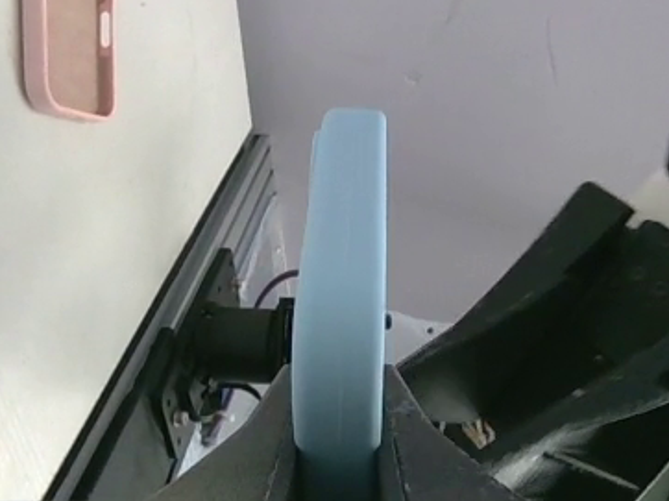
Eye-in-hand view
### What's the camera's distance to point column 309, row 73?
784 mm

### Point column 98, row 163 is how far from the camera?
427 mm

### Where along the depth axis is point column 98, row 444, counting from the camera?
435 mm

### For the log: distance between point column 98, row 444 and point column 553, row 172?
575 mm

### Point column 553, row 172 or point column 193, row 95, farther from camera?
Point column 553, row 172

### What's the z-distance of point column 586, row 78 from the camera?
745 mm

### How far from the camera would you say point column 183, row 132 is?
567 mm

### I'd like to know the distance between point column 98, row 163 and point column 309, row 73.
399 mm

